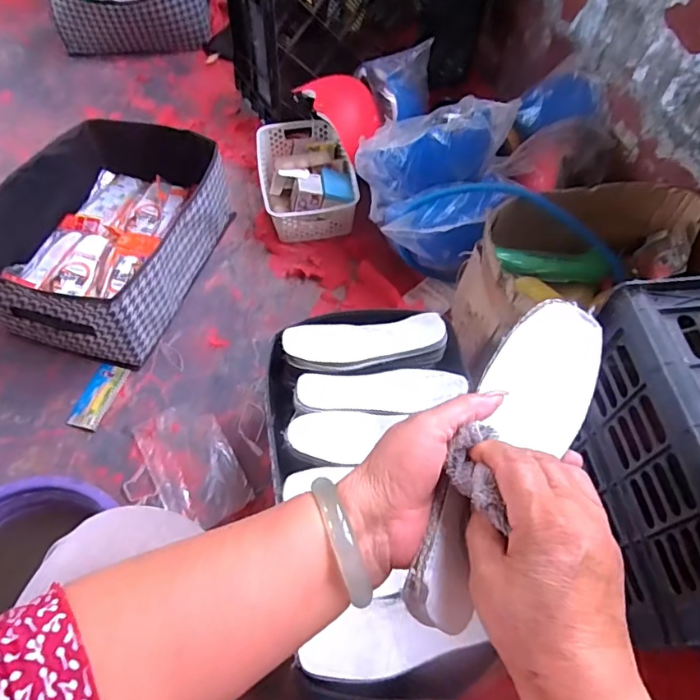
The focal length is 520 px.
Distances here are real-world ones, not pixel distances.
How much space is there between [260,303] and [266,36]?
55.3cm

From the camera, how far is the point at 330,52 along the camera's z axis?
1.166 meters

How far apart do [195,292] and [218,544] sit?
794 mm

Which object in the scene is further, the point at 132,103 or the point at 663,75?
the point at 132,103

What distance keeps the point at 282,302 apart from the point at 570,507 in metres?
0.822

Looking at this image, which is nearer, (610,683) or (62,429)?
(610,683)

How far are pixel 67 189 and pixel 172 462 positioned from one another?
1.974 ft

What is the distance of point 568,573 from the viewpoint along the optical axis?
22.9 cm

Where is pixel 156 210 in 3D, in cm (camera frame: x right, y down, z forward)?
(-39.8, -28.7, 106.4)

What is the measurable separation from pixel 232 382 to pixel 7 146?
2.929 feet

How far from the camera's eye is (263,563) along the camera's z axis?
0.266m

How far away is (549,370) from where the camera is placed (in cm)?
34.2

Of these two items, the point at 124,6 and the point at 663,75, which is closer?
the point at 663,75

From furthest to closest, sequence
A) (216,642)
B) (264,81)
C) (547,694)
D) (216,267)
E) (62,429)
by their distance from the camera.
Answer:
(264,81) > (216,267) > (62,429) > (216,642) > (547,694)

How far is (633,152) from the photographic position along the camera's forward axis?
0.982 meters

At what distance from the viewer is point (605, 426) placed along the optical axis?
1.644 ft

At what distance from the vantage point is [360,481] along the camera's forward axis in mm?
297

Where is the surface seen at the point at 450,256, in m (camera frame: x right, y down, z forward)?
(0.186, -0.173, 0.957)

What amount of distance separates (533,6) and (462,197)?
0.647 meters

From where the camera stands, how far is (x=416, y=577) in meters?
0.284

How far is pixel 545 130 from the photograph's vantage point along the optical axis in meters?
0.986

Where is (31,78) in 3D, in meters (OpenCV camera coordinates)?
(-0.872, -0.744, 1.416)

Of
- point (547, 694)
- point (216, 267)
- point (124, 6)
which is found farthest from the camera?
point (124, 6)
